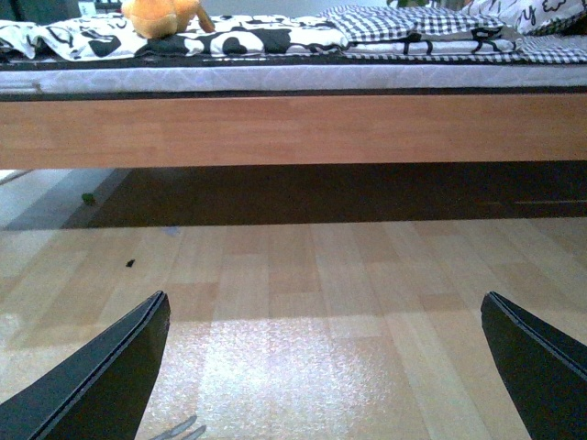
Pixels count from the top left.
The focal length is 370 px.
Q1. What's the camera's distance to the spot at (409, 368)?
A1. 0.722 metres.

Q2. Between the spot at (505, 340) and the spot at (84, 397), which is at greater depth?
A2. The spot at (505, 340).

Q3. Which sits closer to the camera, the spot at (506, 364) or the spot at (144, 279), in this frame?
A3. The spot at (506, 364).

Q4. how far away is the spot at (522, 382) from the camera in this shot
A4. 0.086 metres.

